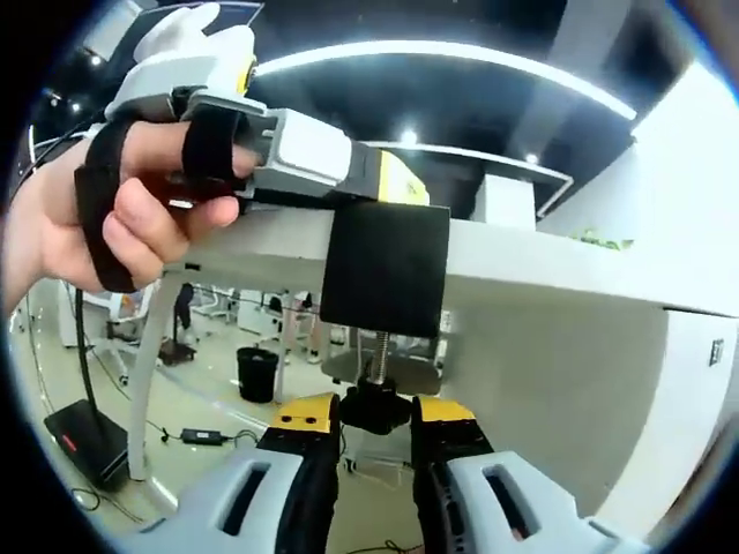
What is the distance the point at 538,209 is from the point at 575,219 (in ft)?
3.774

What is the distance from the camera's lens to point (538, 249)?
0.089m

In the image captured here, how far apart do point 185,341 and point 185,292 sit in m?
0.456

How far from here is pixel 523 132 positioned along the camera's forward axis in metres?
2.218

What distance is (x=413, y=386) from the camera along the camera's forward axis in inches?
35.95

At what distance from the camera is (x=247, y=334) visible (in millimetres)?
2608

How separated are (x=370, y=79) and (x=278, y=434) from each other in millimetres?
2984

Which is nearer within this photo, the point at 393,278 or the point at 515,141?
the point at 393,278

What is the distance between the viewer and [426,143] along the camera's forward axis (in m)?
3.015

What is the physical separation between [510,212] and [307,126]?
3.484 meters

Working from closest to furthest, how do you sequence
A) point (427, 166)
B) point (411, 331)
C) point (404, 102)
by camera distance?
1. point (411, 331)
2. point (404, 102)
3. point (427, 166)

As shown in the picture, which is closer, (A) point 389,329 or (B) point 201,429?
(A) point 389,329

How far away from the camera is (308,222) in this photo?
0.344 ft

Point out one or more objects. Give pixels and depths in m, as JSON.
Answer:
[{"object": "desk", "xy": [554, 271], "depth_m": 0.087}, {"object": "single black fixture", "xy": [387, 269], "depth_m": 0.094}]

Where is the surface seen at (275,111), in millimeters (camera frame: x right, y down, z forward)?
(-37, -58, 64)

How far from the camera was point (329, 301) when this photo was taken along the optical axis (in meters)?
0.097

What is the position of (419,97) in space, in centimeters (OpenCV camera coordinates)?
(44.5, -205.8, 219.9)

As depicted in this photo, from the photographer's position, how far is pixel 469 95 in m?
1.958
